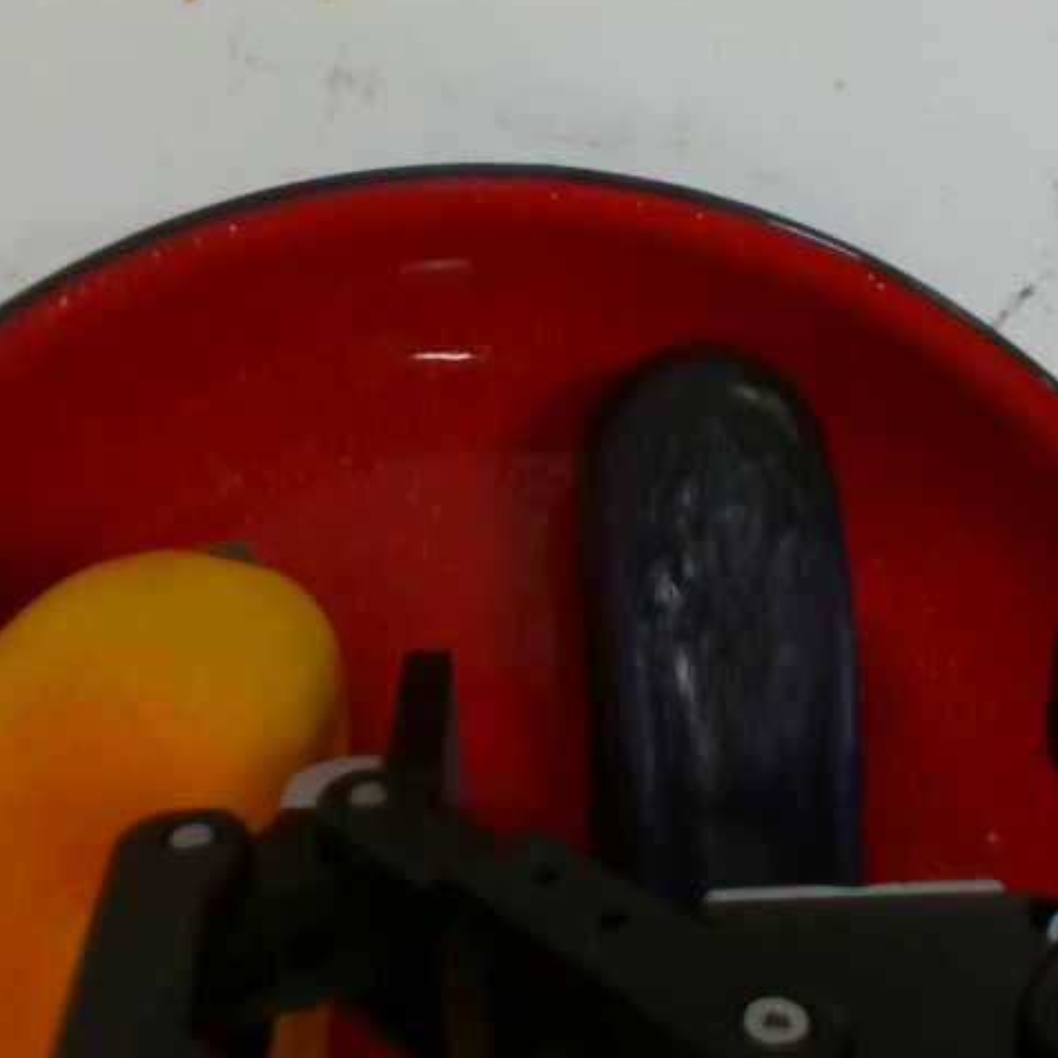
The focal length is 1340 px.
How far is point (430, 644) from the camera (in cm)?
23.3
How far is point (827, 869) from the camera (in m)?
0.189
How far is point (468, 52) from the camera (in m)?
0.261
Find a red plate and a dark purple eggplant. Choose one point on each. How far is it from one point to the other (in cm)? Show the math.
Red plate: at (219, 368), depth: about 22.8 cm
Dark purple eggplant: at (720, 589), depth: about 19.5 cm
Offset across the image: about 8.8 cm
Depth offset = 22.8 - 19.5 = 3.3 cm
Distance = sqrt(offset across the image^2 + depth offset^2) = sqrt(8.8^2 + 3.3^2) = 9.4 cm
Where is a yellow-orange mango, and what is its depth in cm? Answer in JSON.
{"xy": [85, 767], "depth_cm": 17.2}
